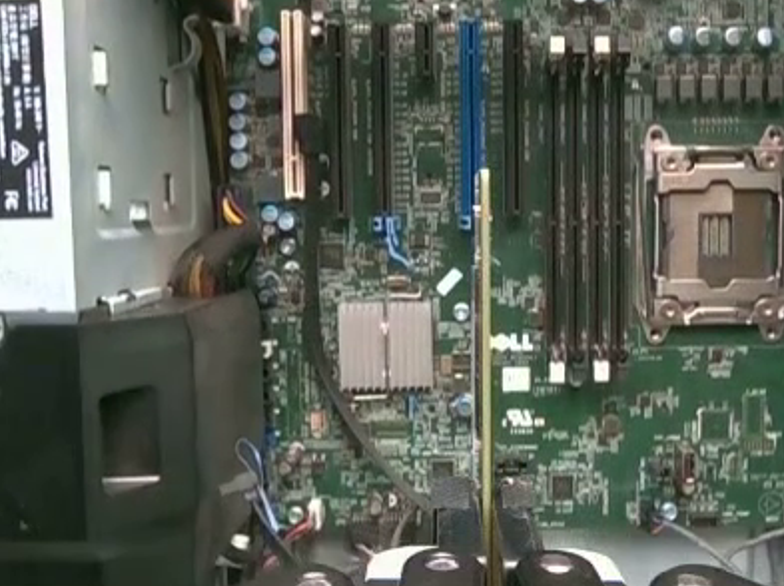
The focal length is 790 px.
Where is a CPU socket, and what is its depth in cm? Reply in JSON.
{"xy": [721, 242], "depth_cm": 37.3}
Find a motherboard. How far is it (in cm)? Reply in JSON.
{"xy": [675, 92], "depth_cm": 37.1}
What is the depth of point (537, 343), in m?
0.381
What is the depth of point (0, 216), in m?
0.232
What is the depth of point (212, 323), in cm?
28.9
